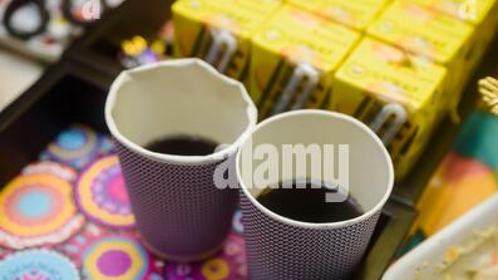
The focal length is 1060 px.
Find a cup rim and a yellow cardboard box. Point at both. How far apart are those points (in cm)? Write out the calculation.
Cup rim: pixel (320, 224), depth ≈ 52.2 cm
Yellow cardboard box: pixel (392, 86), depth ≈ 59.2 cm
Gap in the image plane ≈ 8.5 cm
Depth gap = 59.2 - 52.2 = 7.0 cm
Straight-line distance = √(gap in the image plane² + depth gap²) = √(8.5² + 7.0²) = 11.0 cm
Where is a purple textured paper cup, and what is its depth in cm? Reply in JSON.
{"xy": [309, 246], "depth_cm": 52.9}
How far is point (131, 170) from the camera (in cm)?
55.5
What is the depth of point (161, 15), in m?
0.700
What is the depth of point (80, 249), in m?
0.615
